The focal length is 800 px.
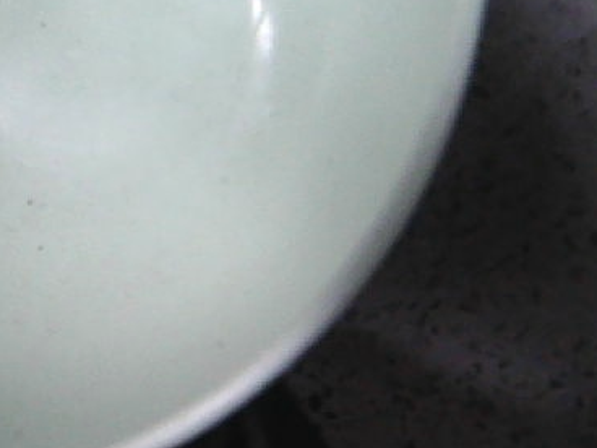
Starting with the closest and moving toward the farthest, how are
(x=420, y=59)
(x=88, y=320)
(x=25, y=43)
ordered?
(x=420, y=59)
(x=88, y=320)
(x=25, y=43)

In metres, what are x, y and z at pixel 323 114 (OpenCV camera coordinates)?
(0.004, -0.016, 0.118)

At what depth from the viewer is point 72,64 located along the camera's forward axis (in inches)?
5.42

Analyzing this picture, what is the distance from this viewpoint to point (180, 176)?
0.132 meters

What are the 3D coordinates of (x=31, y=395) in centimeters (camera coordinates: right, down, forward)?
(-3.5, 2.2, 10.2)

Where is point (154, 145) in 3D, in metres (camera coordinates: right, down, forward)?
(-0.025, -0.013, 0.135)

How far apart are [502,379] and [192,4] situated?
82 millimetres

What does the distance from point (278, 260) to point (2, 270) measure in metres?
0.048

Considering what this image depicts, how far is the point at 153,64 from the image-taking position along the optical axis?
0.449 ft

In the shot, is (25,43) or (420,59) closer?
(420,59)

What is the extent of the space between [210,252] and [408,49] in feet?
0.137

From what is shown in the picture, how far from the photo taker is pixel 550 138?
0.141 meters

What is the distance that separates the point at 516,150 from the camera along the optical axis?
141 mm

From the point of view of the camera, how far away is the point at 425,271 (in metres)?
0.141

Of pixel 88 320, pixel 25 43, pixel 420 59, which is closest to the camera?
pixel 420 59

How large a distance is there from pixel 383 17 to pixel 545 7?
48 millimetres

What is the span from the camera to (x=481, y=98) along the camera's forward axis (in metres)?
0.142

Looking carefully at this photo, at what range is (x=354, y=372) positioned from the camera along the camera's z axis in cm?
14.1

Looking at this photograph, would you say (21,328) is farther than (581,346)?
No

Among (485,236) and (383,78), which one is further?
(485,236)

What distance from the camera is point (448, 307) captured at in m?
0.140

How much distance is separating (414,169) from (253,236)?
1.50 inches

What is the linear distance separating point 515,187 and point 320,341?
0.140ft
